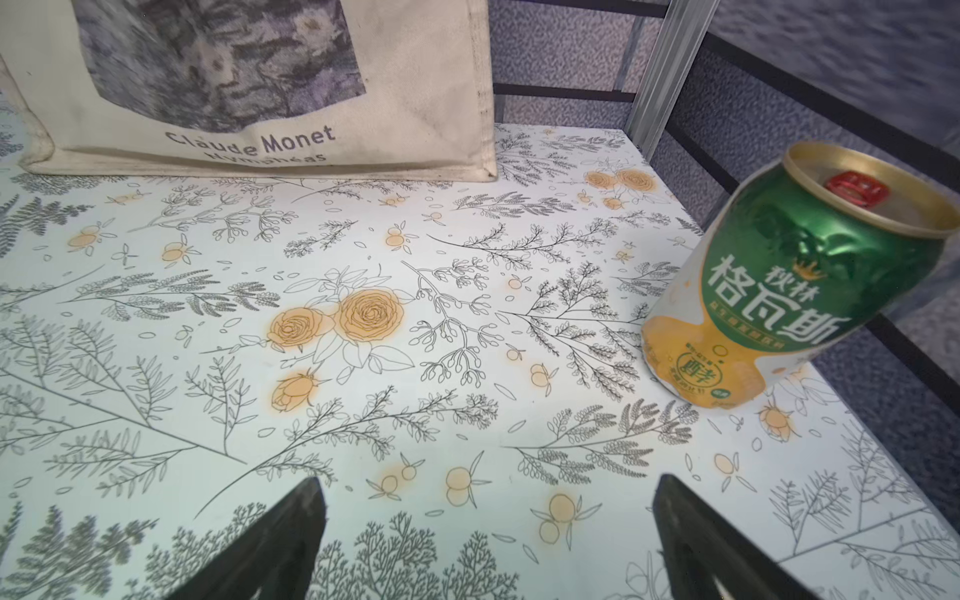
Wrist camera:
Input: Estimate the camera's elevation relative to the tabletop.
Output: ~16.4 cm.
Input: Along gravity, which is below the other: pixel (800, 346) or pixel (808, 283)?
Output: Pixel (800, 346).
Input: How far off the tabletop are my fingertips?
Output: ~6.0 cm.
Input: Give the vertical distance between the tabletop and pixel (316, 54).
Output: ~9.3 cm.
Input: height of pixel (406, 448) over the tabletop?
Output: ~0.0 cm.
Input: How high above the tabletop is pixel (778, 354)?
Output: ~5.9 cm.
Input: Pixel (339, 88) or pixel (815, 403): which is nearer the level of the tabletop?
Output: Pixel (815, 403).
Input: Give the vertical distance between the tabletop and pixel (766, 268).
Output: ~9.0 cm.
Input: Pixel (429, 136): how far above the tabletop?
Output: ~3.9 cm.
